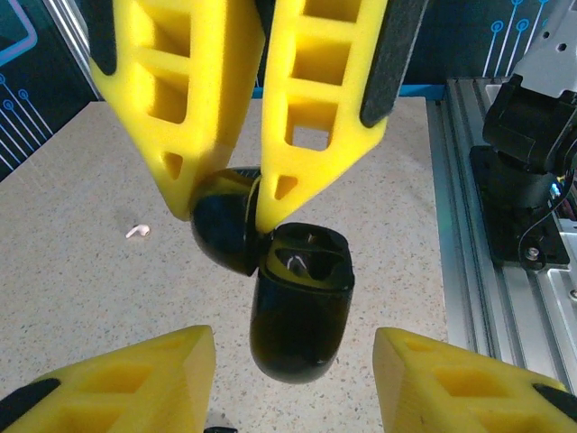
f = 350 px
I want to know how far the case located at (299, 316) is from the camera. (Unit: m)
0.064
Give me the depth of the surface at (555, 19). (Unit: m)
0.281
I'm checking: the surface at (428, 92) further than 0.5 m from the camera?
yep
